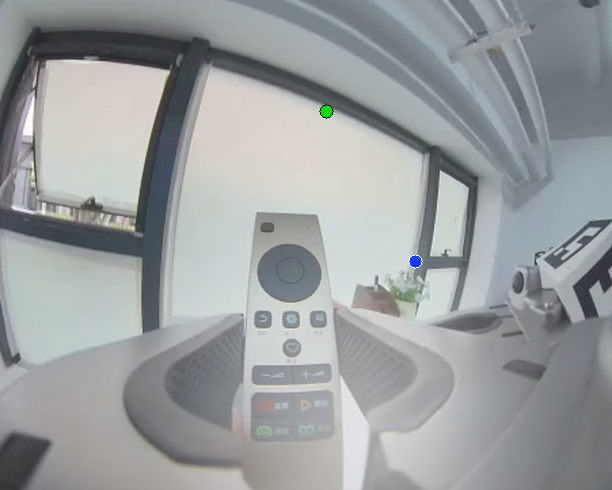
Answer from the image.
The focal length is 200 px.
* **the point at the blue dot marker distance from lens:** 1.474 m.
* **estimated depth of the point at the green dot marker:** 0.956 m.
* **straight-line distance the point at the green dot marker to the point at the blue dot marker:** 1.213 m.
